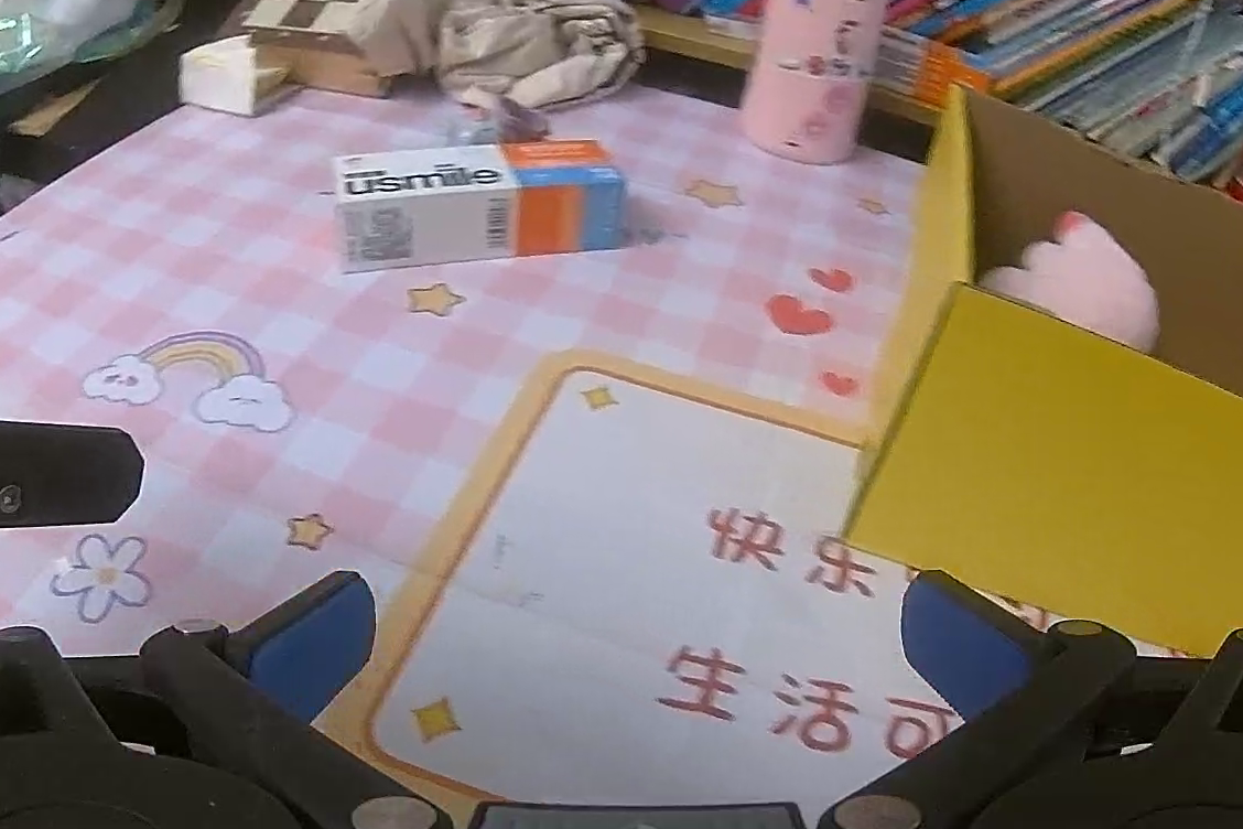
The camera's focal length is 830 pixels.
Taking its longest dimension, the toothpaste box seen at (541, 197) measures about 14.0 centimeters.
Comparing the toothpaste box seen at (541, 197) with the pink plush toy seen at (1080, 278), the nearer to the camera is the pink plush toy.
